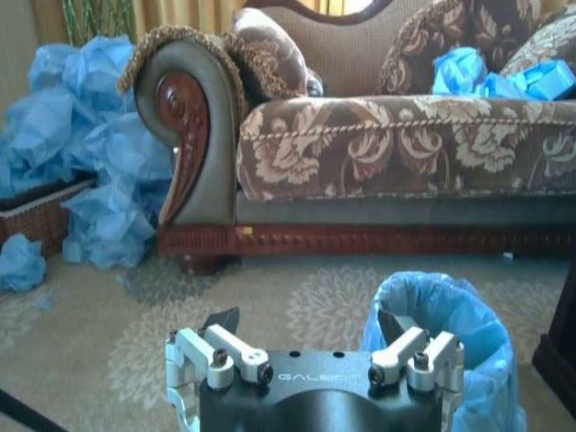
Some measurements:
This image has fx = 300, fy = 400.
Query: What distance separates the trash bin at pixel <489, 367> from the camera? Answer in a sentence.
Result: Measured from the camera, the trash bin at pixel <489, 367> is 451 millimetres away.
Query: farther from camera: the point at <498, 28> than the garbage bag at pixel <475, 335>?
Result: Yes
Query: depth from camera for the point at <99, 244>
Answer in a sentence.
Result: The range from the camera to the point at <99, 244> is 1095 millimetres.
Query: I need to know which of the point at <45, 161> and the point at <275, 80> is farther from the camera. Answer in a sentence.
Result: From the camera's viewpoint, the farther of the point at <45, 161> and the point at <275, 80> is the point at <45, 161>.
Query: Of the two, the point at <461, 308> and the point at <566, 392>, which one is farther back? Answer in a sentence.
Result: Comparing how far the point at <461, 308> and the point at <566, 392> are from the camera, the farther is the point at <566, 392>.
